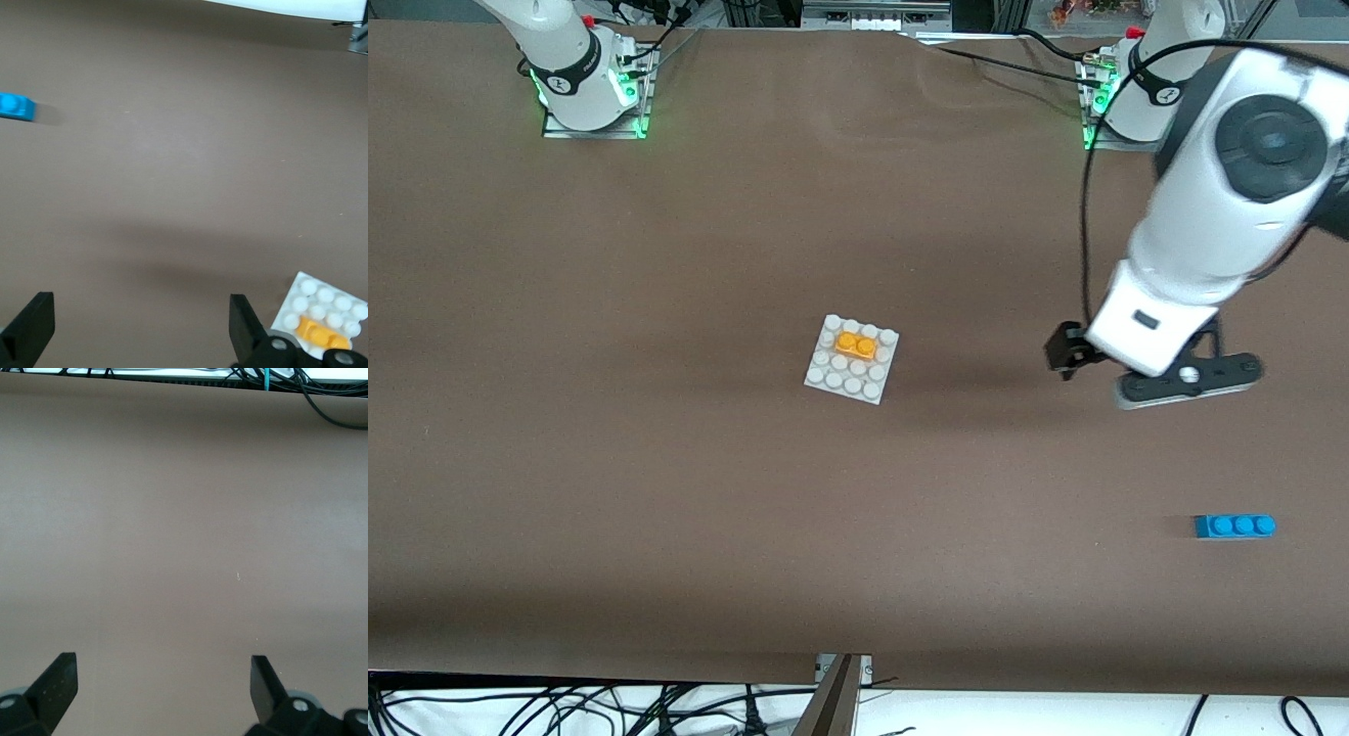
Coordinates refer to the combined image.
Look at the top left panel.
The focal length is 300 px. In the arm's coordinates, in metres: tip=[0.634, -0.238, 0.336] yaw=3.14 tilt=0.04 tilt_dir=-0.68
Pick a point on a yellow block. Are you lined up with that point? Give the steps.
Yellow block: pixel (320, 331)
Where the gripper would land: (162, 211)
Error right in the image ≈ 0.247 m
Error up in the image ≈ -0.191 m
Image right, in the arm's axes = (cos(yaw), sin(yaw)) = (cos(3.14), sin(3.14)) = (-1.000, 0.002)
Image up, in the arm's axes = (-sin(yaw), cos(yaw)) = (-0.002, -1.000)
Move = error right × image right + error up × image up = 0.247 × (-1.000, 0.002) + (-0.191) × (-0.002, -1.000) = (-0.247, 0.191) m
Target = tip + move = (0.634, -0.238) + (-0.247, 0.191) = (0.387, -0.047) m
Length of the move = √((-0.247)² + 0.191²) = 0.312 m
Lined up (within 0.02 m)? 0.312 ≥ 0.02, so no
